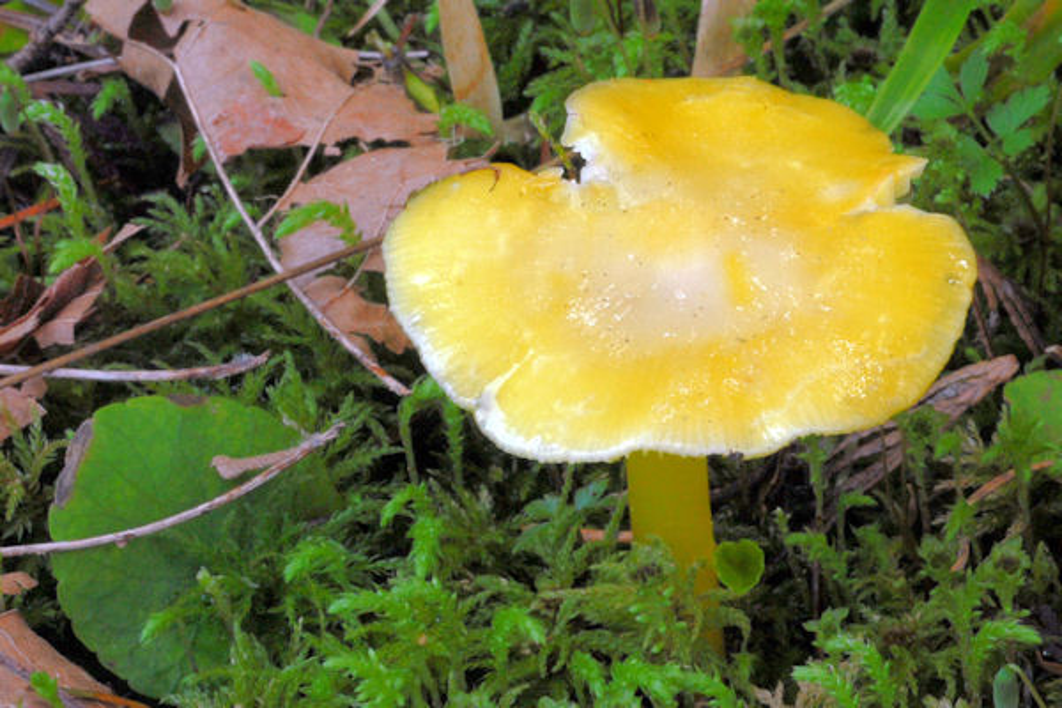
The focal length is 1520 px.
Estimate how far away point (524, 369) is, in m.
0.11
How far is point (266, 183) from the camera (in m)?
0.17
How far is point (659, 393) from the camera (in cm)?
10.9
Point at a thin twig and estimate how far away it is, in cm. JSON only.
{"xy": [266, 245], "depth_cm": 15.0}
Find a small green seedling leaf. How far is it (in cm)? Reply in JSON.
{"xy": [315, 216], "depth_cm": 14.3}
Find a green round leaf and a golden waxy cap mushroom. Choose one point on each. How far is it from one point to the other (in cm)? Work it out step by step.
Green round leaf: pixel (163, 563), depth: about 13.2 cm
Golden waxy cap mushroom: pixel (682, 285), depth: about 11.4 cm
Difference across the image: about 4.9 cm
Depth difference = 13.2 - 11.4 = 1.8 cm
Total distance = sqrt(difference across the image^2 + depth difference^2) = sqrt(4.9^2 + 1.8^2) = 5.2 cm
